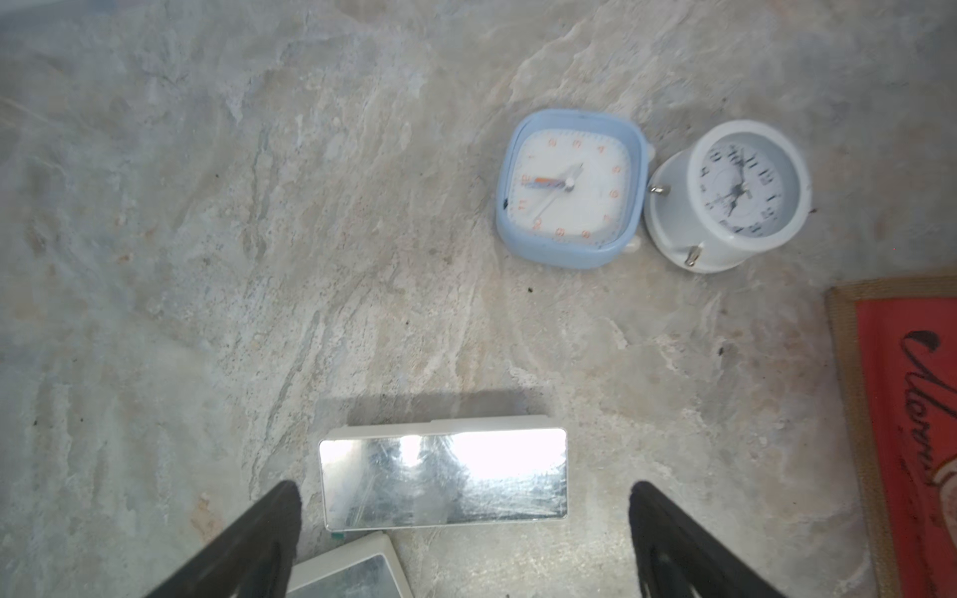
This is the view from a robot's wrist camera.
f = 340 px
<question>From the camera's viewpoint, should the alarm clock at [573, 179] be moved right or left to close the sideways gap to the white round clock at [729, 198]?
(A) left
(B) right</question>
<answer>B</answer>
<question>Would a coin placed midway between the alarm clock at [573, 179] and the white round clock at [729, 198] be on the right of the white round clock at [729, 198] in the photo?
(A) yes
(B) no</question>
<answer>B</answer>
